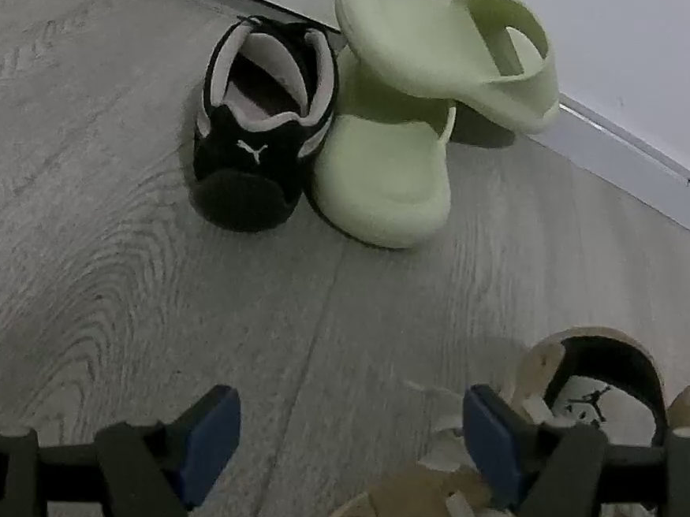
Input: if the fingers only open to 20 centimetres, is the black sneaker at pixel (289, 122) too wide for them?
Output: no
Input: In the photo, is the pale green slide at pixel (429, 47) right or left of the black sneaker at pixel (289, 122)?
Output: right
